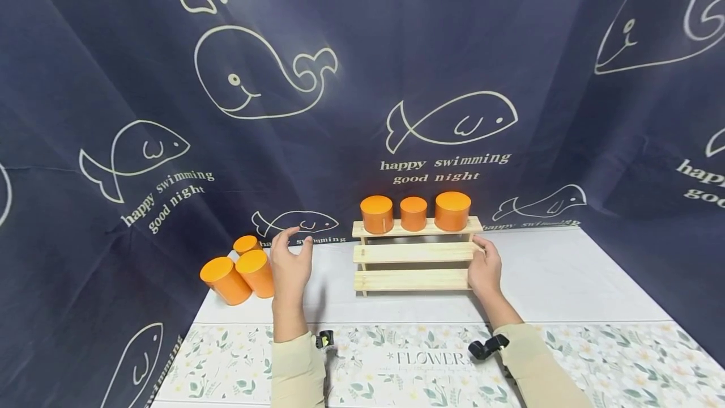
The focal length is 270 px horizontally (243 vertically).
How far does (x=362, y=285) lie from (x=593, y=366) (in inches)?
17.18

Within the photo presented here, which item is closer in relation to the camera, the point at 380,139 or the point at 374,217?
the point at 380,139

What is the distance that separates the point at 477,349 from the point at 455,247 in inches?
9.07

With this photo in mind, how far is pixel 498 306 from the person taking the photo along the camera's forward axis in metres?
0.488

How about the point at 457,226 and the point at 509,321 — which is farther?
the point at 457,226

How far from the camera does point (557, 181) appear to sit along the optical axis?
59.9 centimetres

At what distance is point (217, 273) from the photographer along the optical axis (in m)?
0.593

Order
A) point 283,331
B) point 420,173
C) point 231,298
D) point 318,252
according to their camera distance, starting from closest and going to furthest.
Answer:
point 283,331 < point 420,173 < point 231,298 < point 318,252

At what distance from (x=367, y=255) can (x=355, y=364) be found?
0.793ft

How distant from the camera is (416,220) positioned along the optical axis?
0.611m

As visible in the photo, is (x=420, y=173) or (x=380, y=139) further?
(x=420, y=173)

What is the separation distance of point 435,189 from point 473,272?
0.212 meters

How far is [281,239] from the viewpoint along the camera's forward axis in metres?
0.514

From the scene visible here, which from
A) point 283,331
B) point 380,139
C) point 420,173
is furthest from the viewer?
point 420,173

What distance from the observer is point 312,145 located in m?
0.515

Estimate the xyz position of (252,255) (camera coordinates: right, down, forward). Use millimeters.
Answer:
(-243, 134, 625)

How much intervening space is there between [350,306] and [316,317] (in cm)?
8.1

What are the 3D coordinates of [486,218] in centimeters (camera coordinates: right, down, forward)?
(34.2, 4.4, 70.1)

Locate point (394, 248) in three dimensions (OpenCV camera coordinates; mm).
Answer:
(93, 121, 644)

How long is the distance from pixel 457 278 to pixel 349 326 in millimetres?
266

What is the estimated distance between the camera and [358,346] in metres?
0.539

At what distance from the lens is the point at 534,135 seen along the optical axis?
49.1 cm

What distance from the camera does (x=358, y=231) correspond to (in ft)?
2.115
